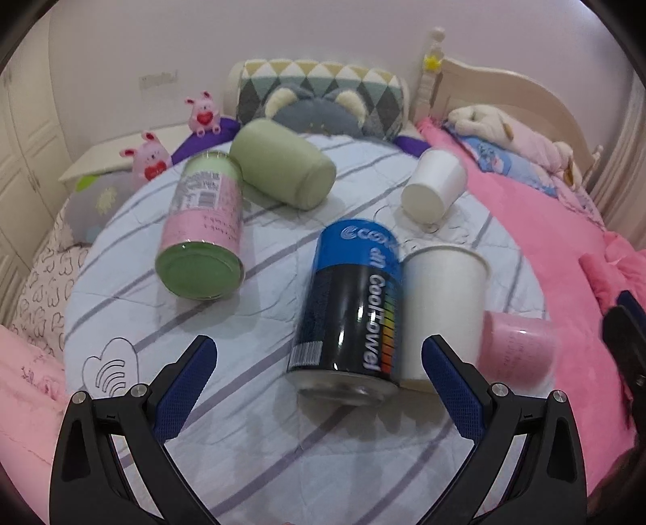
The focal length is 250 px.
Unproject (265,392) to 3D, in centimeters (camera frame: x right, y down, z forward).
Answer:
(-3.4, 8.2, 14.5)

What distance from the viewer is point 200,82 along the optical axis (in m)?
0.842

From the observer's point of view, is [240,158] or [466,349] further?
[240,158]

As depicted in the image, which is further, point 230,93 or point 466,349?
point 230,93

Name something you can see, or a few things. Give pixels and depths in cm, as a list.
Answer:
- pink-green can (202,234): 14.3 cm
- white paper cup (440,307): 13.6 cm
- green cup (283,166): 22.6 cm
- pink cup (517,355): 11.7 cm
- round striped table (250,436): 12.4 cm

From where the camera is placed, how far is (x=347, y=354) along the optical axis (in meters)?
0.111

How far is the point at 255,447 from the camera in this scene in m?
0.120

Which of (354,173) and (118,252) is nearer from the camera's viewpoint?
(118,252)

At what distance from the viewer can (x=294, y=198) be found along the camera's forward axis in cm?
23.8

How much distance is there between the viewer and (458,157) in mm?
254

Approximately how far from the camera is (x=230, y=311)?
0.179 metres

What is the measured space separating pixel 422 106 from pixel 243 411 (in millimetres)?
1276

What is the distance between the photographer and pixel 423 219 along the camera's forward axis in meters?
0.260

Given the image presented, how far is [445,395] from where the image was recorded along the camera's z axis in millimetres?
80

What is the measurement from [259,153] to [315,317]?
183mm

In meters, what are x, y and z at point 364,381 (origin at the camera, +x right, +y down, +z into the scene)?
(0.022, 0.054, 0.107)

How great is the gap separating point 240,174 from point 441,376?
23.9 cm

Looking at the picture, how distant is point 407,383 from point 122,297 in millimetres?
235
